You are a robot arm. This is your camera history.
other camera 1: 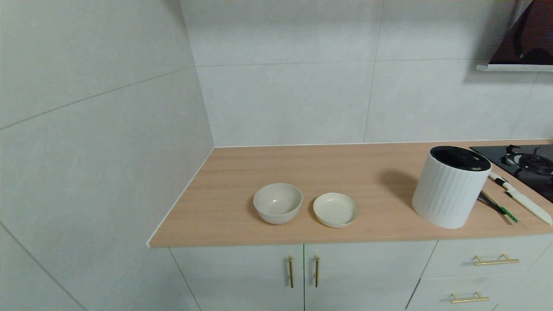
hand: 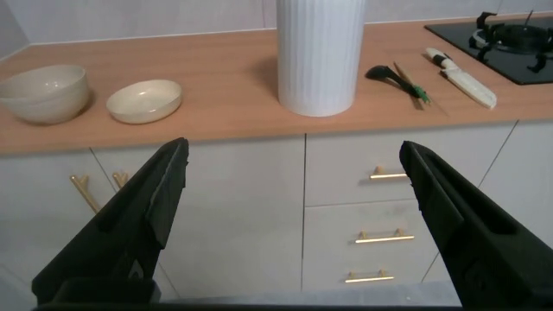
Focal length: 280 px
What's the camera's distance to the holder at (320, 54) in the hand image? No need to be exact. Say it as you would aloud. forty-one centimetres
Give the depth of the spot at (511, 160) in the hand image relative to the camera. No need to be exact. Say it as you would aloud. fifty-eight centimetres
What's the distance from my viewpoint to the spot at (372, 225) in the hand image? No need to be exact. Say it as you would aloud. seventy centimetres
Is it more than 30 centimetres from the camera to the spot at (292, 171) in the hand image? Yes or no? yes
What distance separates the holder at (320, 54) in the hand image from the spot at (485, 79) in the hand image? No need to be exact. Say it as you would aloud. forty-one centimetres
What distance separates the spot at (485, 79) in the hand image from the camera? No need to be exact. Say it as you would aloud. fifty-eight centimetres
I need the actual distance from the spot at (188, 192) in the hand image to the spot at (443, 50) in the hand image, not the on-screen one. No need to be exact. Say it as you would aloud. seventy centimetres
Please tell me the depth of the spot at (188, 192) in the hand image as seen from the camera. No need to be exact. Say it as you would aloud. fifty-eight centimetres
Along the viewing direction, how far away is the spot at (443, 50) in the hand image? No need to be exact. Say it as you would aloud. seventy-one centimetres
